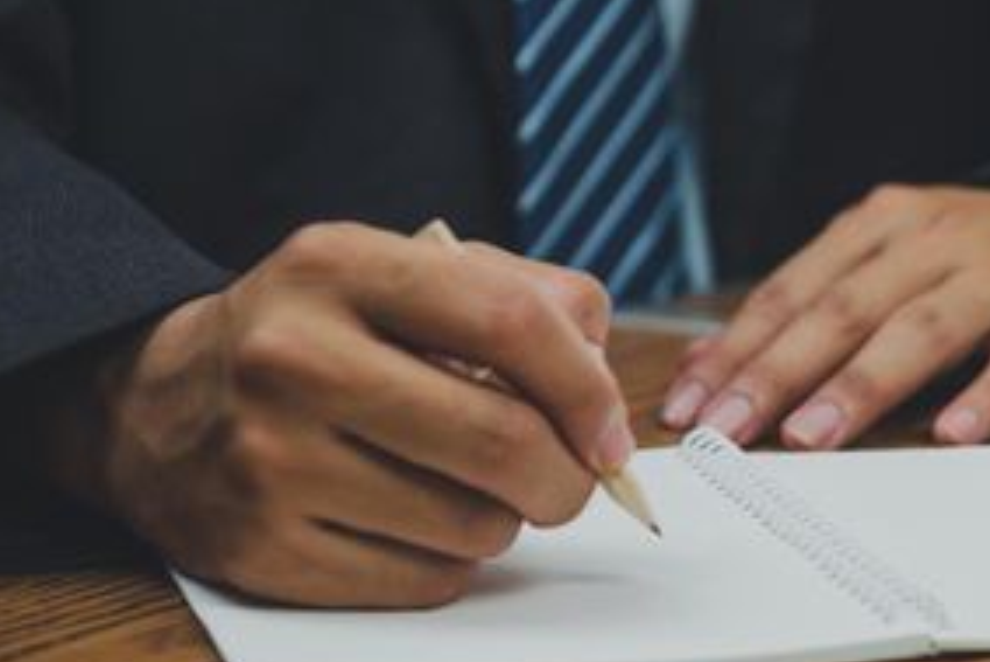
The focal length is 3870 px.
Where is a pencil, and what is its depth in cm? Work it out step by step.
Pixel: (488, 376)
Edge pixels: (418, 232), (655, 534)
Size in the image = sqrt((655 - 418)**2 + (534 - 232)**2) = 384 px
True size ~ 8.5 cm
Depth = focal length * true size / size in the image = 3870 * 8.5 / 384 = 85.7 cm
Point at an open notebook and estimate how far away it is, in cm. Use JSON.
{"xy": [893, 572], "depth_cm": 86.4}
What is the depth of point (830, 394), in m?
1.02
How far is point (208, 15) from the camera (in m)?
1.23
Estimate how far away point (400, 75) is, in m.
1.27
